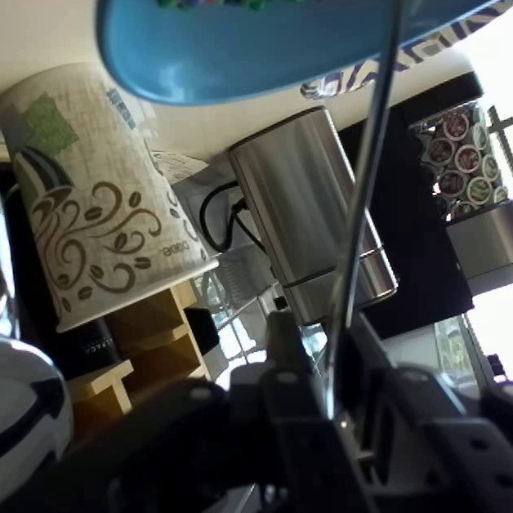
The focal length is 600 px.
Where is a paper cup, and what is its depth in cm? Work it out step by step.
Position in the image: (104, 201)
Opposite edges: (43, 71), (138, 300)
Apparent span = √((138 - 43)² + (300 - 71)²) = 248 px
Real span ≈ 11.4 cm
Distance from the camera = focal length · real span / apparent span = 600 · 11.4 / 248 = 27.6 cm
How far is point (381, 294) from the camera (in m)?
0.635
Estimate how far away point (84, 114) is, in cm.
27.7
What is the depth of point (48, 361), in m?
0.158
